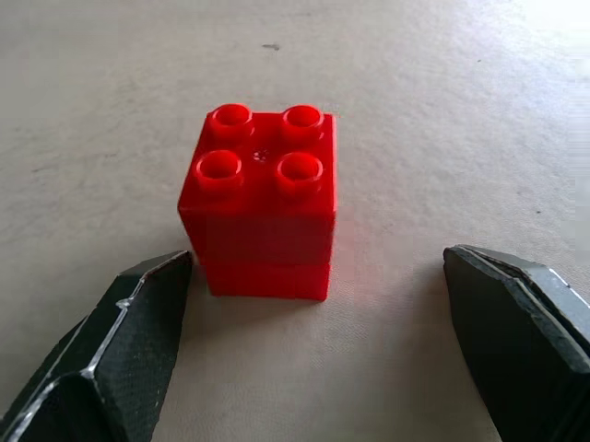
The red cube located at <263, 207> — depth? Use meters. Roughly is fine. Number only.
0.07
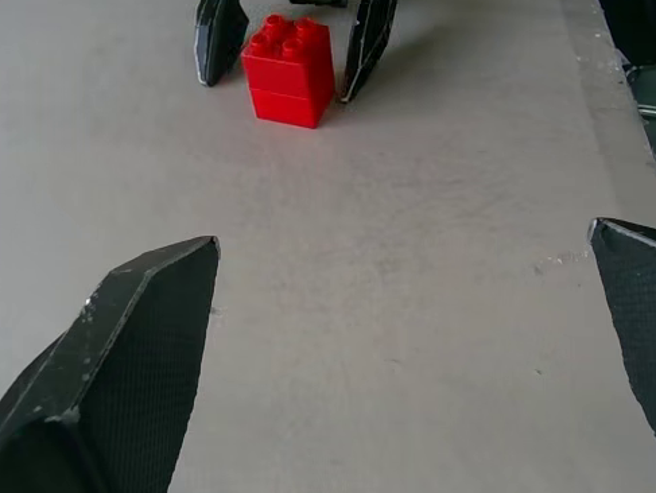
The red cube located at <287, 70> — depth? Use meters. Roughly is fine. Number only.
0.24
